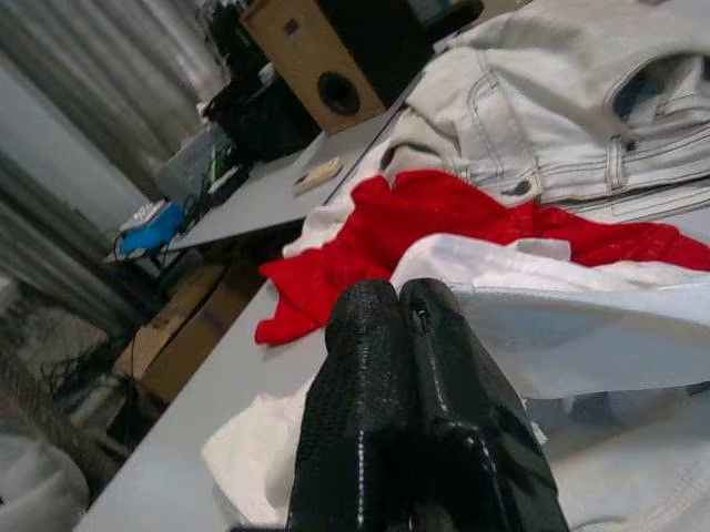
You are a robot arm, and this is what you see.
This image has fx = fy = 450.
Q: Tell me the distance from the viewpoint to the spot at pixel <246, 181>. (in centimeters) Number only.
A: 130.5
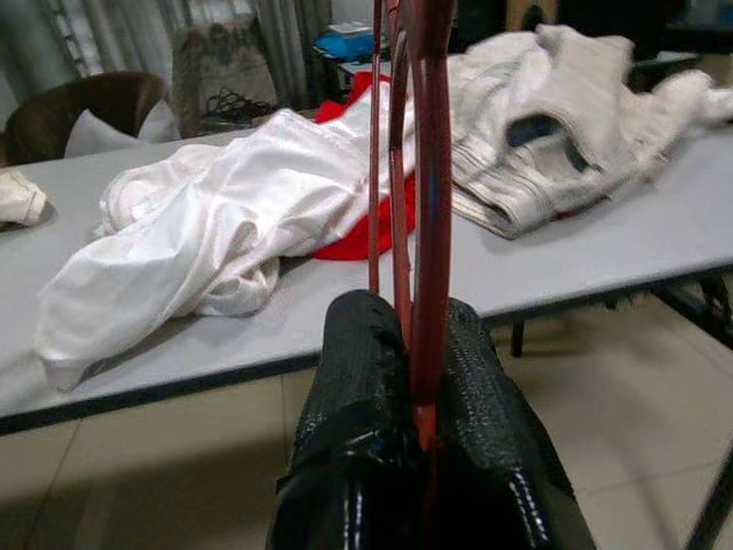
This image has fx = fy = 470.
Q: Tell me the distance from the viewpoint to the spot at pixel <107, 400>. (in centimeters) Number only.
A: 29.4
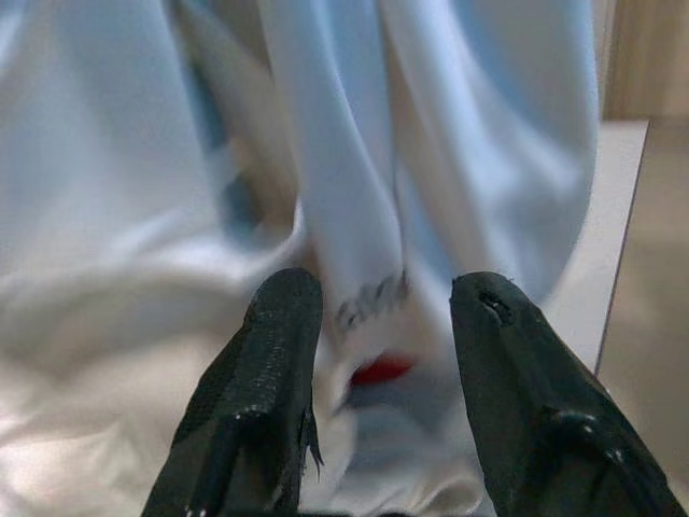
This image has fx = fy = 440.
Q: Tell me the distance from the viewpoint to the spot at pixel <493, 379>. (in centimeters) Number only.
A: 7.4
